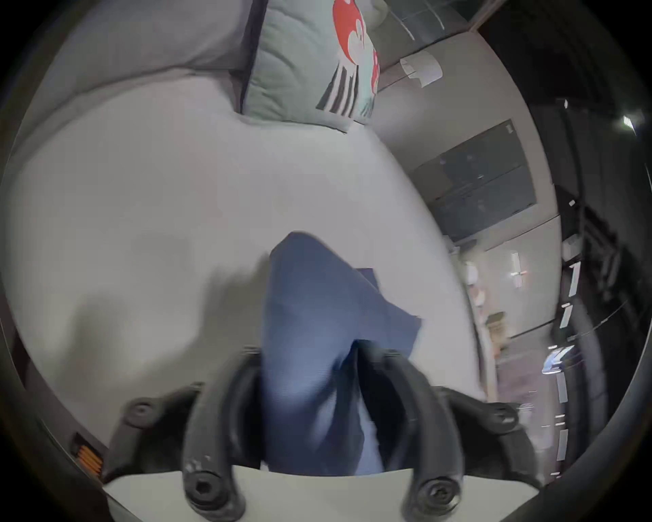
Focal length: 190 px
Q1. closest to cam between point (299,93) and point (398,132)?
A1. point (299,93)

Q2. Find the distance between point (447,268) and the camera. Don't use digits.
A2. ninety-three centimetres

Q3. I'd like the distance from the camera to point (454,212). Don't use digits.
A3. two hundred fifty-nine centimetres

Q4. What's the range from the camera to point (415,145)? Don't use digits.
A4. two hundred eighteen centimetres

